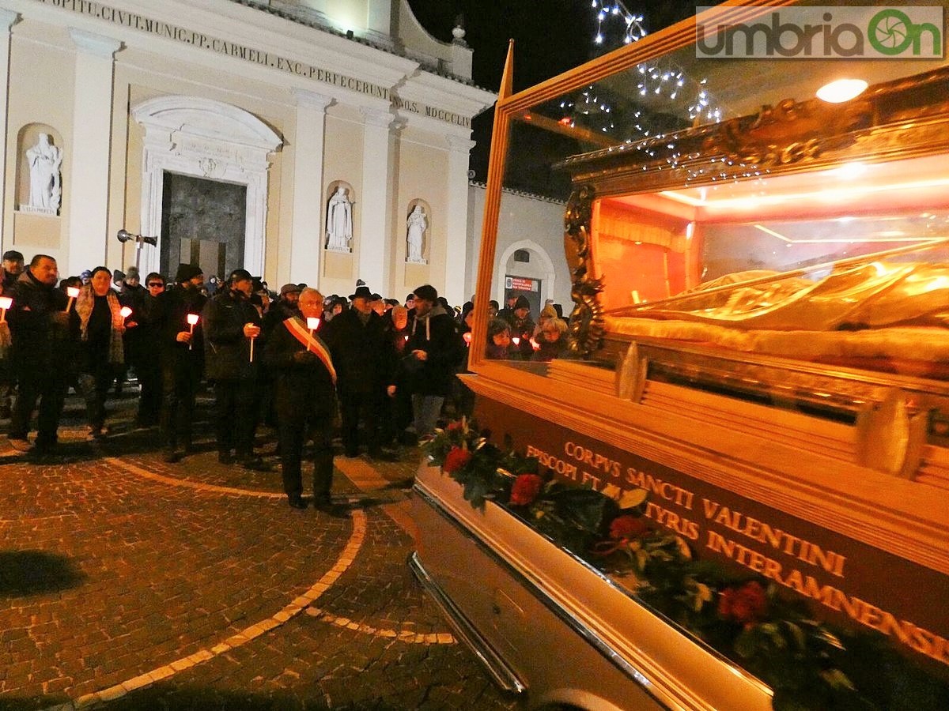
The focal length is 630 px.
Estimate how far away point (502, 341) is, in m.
3.771
